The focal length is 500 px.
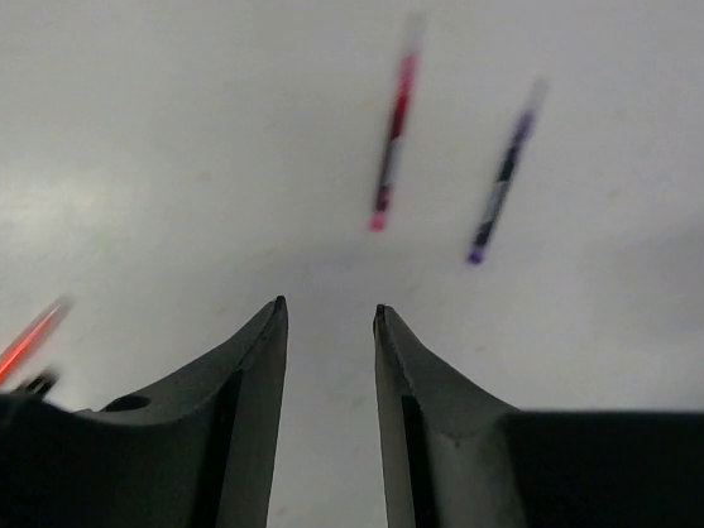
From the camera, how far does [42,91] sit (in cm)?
24.6

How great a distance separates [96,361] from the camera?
0.260 metres

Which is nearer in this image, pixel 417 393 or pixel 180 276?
pixel 417 393

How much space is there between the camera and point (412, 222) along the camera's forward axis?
1.060ft

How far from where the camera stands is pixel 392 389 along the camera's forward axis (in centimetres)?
8.4

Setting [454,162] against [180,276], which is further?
[454,162]

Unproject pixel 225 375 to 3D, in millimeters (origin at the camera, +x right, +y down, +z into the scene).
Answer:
(-23, 20, 89)

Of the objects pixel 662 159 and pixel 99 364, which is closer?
pixel 99 364

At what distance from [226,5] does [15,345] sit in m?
0.213

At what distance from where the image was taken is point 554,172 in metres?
0.363

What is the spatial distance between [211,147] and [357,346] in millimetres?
148

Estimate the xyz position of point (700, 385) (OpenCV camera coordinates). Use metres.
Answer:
(0.305, 0.107, 0.430)

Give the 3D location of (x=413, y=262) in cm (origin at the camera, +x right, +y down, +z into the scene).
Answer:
(4.1, -0.1, 32.5)

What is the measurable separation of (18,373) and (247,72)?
0.200m

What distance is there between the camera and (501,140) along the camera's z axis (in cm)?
34.5

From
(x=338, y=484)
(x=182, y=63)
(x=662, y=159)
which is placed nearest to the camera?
(x=182, y=63)

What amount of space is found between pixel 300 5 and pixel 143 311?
0.199 m

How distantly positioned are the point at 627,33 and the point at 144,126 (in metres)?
0.368

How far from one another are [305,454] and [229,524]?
0.236 metres

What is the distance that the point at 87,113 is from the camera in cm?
25.4

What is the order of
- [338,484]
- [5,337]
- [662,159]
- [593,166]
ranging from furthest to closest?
[662,159] > [593,166] > [338,484] > [5,337]

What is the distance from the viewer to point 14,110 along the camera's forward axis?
242mm

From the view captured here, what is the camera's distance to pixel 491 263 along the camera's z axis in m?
0.346
